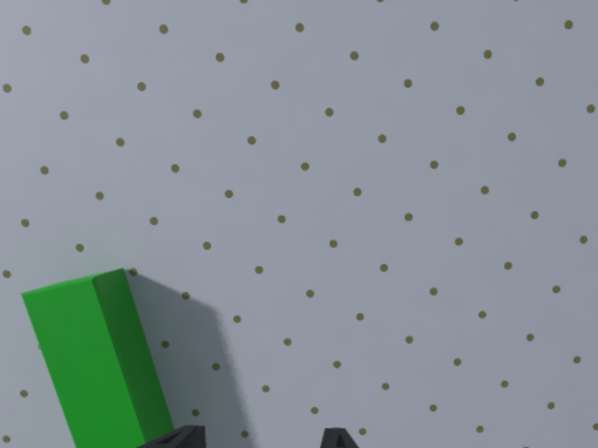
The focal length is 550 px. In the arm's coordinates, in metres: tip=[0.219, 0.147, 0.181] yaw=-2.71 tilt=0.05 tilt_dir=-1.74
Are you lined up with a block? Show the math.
Block: at (99, 364)
Spot straight below the gripper: (312, 327)
Error right in the image ≈ -0.087 m
Error up in the image ≈ -0.009 m
Image right, in the arm's axes = (cos(yaw), sin(yaw)) = (cos(-2.71), sin(-2.71)) = (-0.908, -0.418)
Image up, in the arm's axes = (-sin(yaw), cos(yaw)) = (0.418, -0.908)
Move = error right * image right + error up * image up = -0.087 * (-0.908, -0.418) + (-0.009) * (0.418, -0.908) = (0.075, 0.045) m
Target = tip + move = (0.219, 0.147) + (0.075, 0.045) = (0.294, 0.192) m
Distance to move = sqrt(0.075^2 + 0.045^2) = 0.087 m
Lined up (within 0.02 m)? 0.087 >= 0.02, so no
